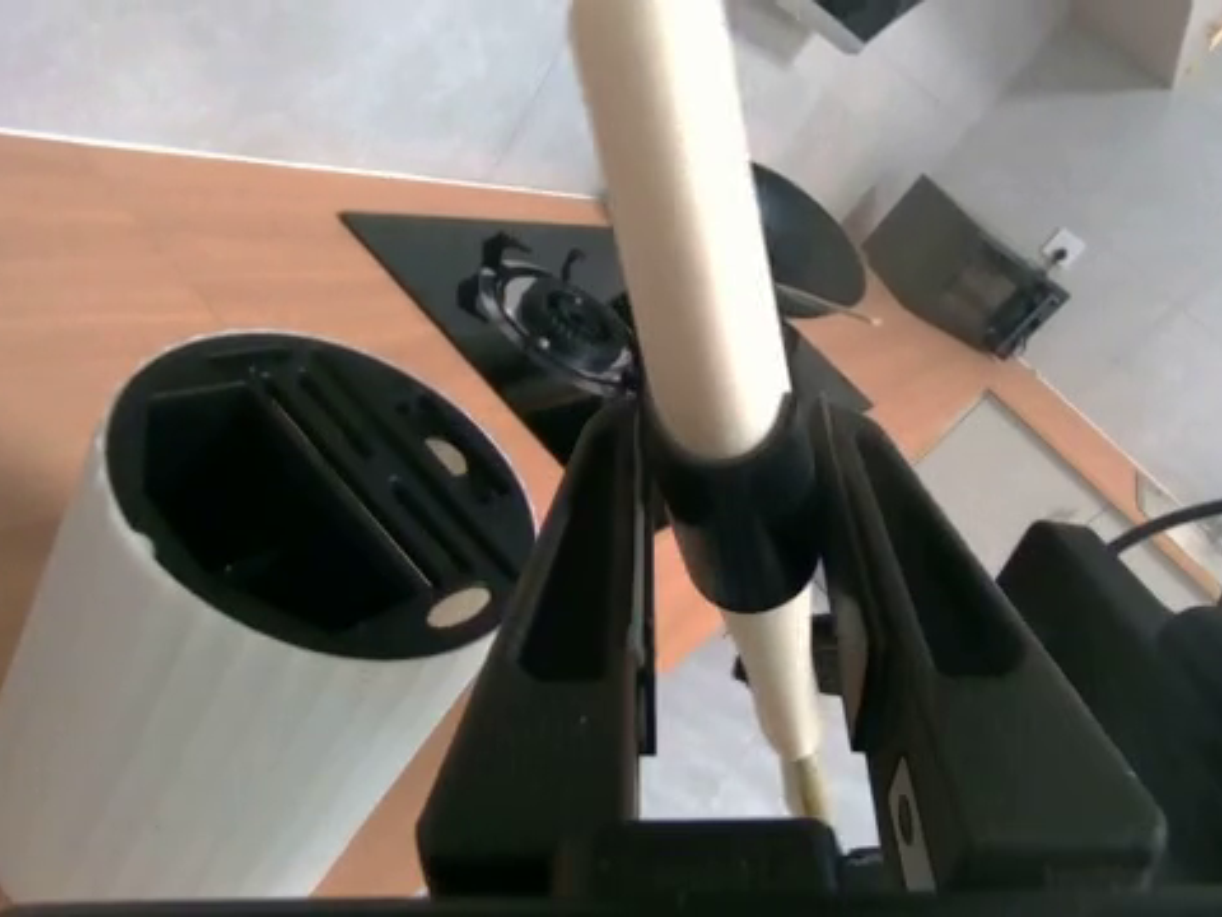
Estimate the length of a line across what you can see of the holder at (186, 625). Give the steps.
True size ≈ 12.6 cm
Endpoints: (46, 572), (438, 722)
Size in pixels = √((438 - 46)² + (722 - 572)²) = 420 px
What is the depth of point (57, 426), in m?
0.451
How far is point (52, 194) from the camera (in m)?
0.578
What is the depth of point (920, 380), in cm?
154.3
